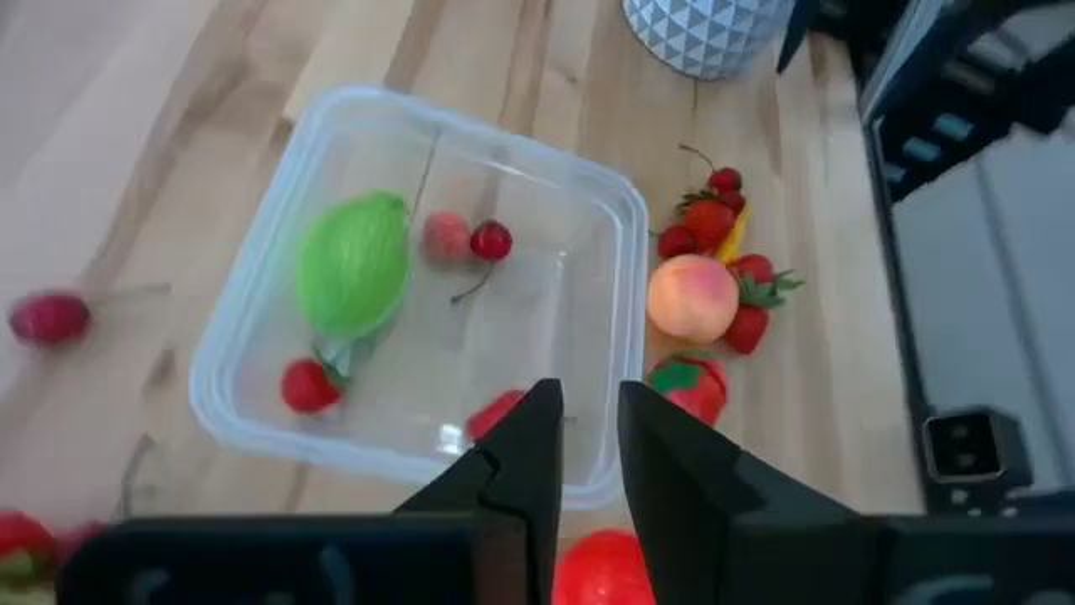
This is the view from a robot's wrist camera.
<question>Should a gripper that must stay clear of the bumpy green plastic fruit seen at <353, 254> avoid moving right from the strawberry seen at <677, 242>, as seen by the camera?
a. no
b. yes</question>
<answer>a</answer>
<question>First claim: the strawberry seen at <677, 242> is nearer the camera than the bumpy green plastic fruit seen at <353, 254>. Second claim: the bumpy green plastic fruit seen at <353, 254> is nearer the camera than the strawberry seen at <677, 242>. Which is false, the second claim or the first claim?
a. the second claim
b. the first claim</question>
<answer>b</answer>
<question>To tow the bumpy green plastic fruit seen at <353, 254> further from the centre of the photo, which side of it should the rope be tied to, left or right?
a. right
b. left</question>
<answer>b</answer>
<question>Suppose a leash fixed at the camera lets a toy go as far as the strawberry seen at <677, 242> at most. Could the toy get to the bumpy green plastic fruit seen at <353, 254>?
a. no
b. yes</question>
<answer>b</answer>
